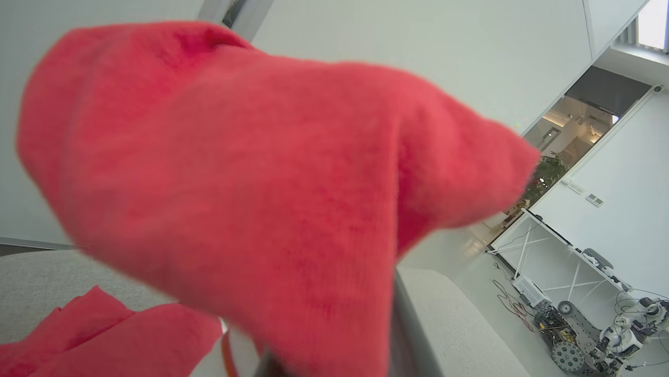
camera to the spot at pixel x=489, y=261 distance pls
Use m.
3.332 meters or so.
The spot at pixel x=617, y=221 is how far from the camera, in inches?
Looks like 98.1 inches.
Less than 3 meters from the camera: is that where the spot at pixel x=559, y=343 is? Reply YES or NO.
YES
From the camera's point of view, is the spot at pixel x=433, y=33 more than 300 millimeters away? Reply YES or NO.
YES
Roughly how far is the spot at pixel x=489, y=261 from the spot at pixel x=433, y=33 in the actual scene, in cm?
About 348.0 centimeters.
